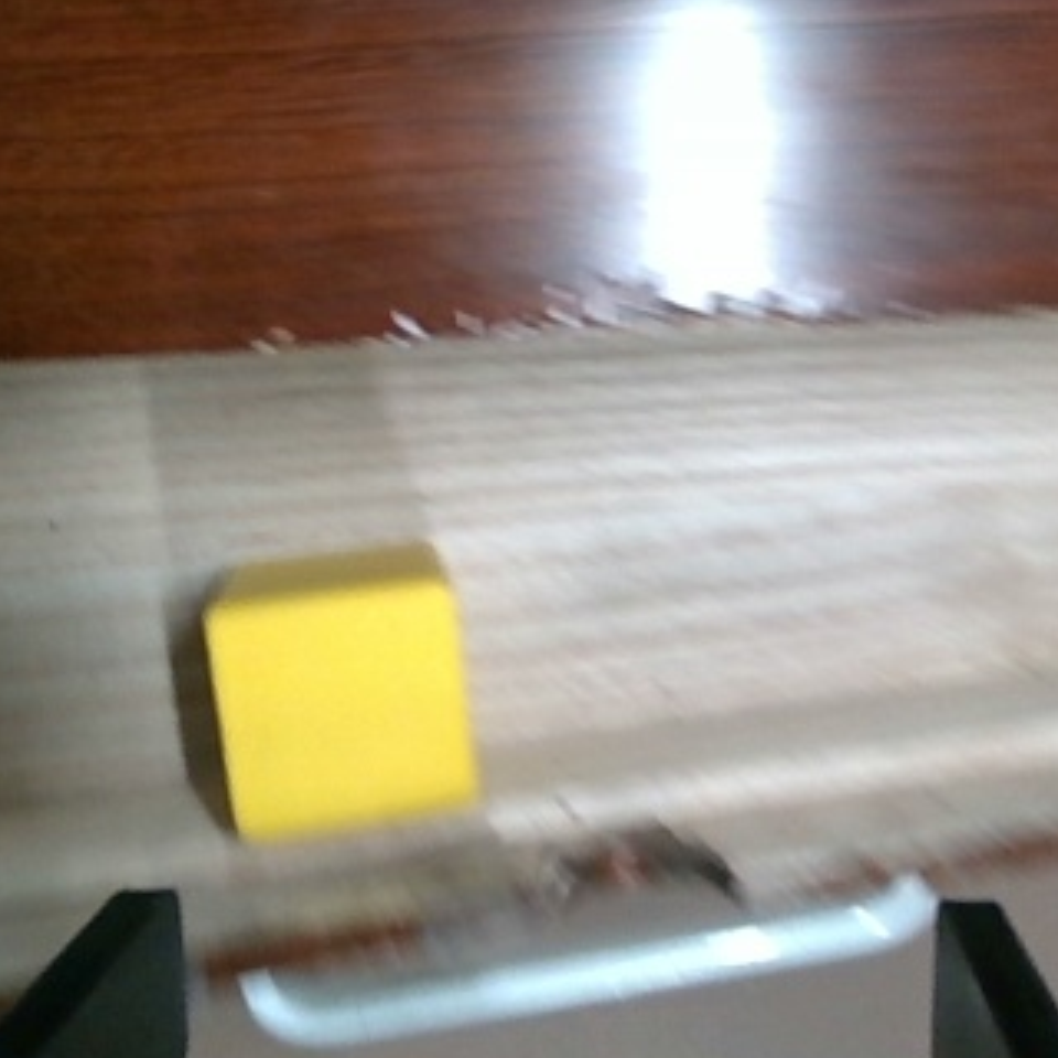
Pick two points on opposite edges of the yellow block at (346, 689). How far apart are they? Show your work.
Physical size ~ 4.9 cm
Edges: (219, 707), (461, 673)
Apparent size = sqrt((461 - 219)**2 + (707 - 673)**2) = 244 px
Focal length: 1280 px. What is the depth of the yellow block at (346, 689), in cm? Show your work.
Depth = focal length * physical size / apparent size = 1280 * 4.9 / 244 = 25.7 cm
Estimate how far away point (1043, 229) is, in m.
0.239
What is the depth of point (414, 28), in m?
0.212
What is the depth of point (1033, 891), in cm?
49.3
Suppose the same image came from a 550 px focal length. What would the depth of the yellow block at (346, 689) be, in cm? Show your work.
Depth = focal length * physical size / apparent size = 550 * 4.9 / 244 = 11.0 cm
